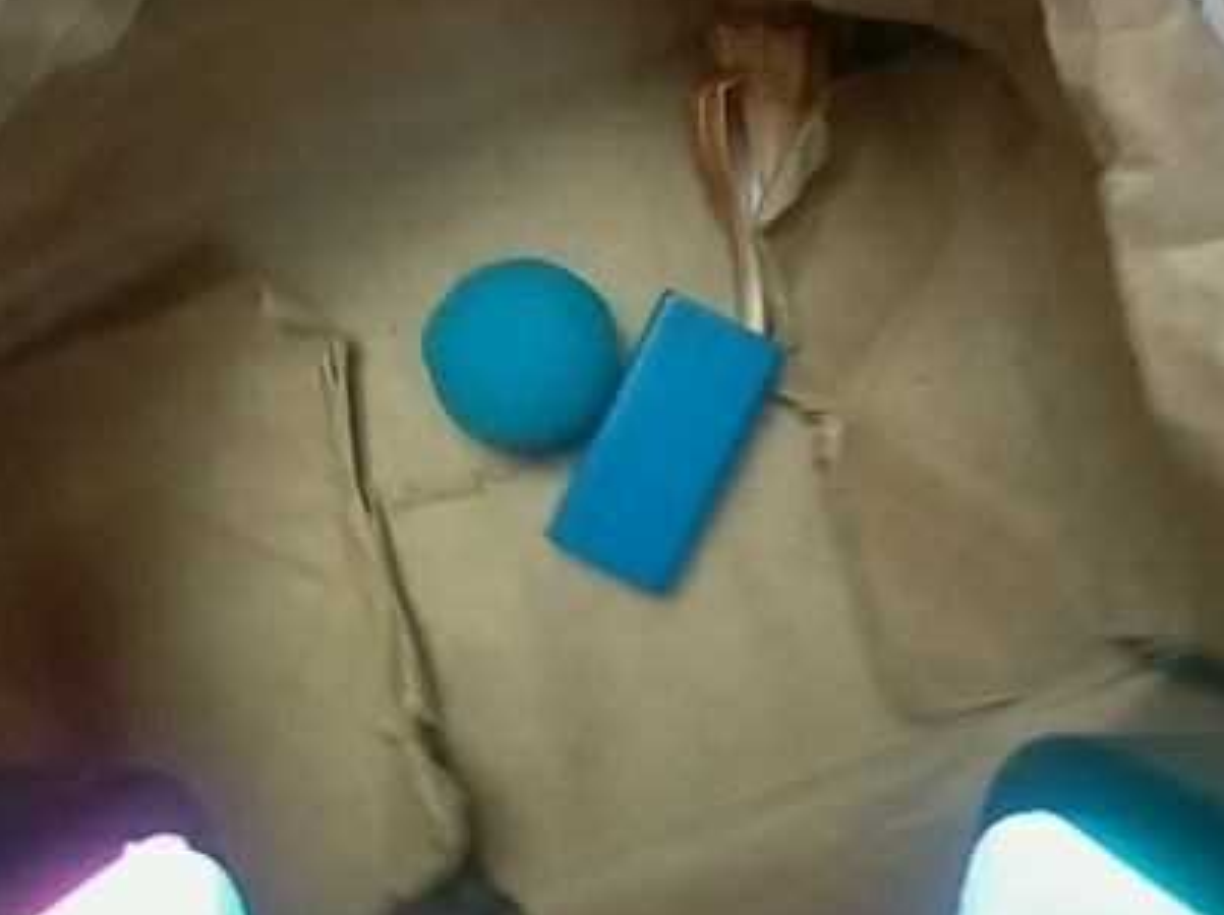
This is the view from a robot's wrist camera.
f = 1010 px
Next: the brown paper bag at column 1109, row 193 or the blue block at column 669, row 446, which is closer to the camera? brown paper bag
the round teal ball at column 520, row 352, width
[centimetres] 4.2
